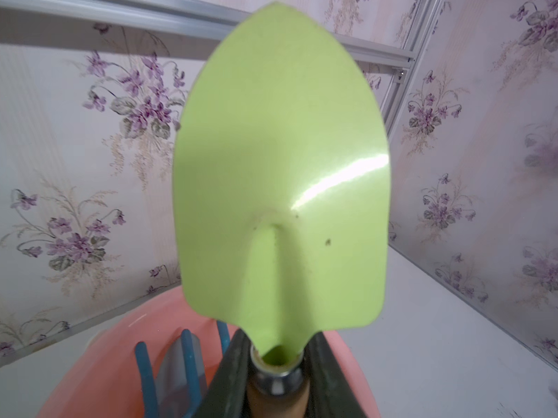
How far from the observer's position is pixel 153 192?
34.1 cm

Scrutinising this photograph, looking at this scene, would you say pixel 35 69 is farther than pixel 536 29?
No

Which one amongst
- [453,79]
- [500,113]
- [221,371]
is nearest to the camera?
[221,371]

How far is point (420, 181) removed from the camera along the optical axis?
612 mm

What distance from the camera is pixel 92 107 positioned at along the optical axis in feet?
0.84

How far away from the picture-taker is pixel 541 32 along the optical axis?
405 millimetres

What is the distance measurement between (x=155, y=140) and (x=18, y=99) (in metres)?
0.12

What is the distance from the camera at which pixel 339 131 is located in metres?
0.07

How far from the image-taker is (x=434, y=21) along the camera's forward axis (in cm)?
50.5

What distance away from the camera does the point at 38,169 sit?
0.833 ft

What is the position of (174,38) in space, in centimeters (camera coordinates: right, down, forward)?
(-12.1, -18.5, 27.1)

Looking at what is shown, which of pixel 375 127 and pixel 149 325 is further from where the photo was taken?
pixel 149 325

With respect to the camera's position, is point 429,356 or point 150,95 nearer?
point 150,95

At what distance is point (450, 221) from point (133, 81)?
0.69 m

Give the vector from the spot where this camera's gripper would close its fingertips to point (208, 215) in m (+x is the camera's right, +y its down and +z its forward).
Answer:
(-0.022, -0.048, -0.026)

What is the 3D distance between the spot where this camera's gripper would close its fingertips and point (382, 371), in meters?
0.37

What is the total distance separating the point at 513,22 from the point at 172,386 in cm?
73.4

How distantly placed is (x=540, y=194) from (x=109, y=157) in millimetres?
738

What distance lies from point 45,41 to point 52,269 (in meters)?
0.26

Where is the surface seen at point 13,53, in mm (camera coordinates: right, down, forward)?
(-232, -128, 206)

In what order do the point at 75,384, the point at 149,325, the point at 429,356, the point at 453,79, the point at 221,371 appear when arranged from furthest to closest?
the point at 453,79 → the point at 429,356 → the point at 149,325 → the point at 75,384 → the point at 221,371

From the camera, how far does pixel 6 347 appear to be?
0.32 meters

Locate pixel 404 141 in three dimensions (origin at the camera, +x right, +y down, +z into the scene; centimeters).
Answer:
(33.1, -16.6, 61.5)

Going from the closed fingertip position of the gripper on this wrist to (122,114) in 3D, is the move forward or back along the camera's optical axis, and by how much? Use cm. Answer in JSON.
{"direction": "forward", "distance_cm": 18.1}

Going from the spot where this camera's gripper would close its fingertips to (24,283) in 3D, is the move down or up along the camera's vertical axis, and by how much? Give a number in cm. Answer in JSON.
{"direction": "down", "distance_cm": 4.0}

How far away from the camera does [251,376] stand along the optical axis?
6.6cm

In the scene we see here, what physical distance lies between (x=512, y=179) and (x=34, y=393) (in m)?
0.84
